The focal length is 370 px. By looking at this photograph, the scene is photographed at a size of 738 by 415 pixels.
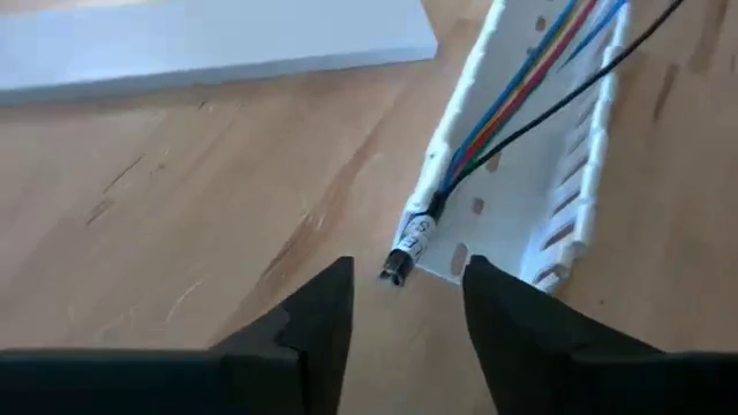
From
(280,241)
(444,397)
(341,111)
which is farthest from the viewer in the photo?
(341,111)

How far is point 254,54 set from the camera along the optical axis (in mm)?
182

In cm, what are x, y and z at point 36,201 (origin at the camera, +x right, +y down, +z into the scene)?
(-13.6, -0.4, 15.0)

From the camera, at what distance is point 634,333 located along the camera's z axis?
0.142 metres

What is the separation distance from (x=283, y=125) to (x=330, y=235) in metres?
0.060

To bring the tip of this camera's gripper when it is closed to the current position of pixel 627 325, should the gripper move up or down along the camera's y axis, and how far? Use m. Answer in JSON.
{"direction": "down", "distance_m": 0.025}

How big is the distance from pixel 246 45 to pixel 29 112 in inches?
4.00

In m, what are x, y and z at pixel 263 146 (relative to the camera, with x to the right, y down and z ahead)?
(-0.049, -0.029, 0.167)

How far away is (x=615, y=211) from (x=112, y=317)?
207mm

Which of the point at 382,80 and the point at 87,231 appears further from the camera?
the point at 382,80

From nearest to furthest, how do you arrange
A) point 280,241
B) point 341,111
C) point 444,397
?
point 444,397
point 280,241
point 341,111

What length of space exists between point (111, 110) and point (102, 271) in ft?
0.258

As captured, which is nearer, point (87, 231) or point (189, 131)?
point (87, 231)

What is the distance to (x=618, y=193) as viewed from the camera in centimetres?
16.8

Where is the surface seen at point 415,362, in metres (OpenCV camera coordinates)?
(0.016, 0.054, 0.133)

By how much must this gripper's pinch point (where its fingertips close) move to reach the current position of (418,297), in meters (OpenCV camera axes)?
(0.008, 0.014, 0.033)

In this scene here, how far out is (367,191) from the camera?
161 millimetres

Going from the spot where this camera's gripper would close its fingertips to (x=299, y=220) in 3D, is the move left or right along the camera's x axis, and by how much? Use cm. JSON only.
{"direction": "left", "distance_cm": 4.0}

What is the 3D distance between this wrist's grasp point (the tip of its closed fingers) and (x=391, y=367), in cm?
4.2

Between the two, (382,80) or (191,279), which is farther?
(382,80)

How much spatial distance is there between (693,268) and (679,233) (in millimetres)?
16

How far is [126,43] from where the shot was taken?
180 mm

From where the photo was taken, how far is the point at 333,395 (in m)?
0.080

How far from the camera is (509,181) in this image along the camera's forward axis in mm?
167

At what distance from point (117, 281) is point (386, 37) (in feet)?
0.538

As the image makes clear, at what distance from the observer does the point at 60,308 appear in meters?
0.133

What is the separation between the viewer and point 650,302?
147 mm
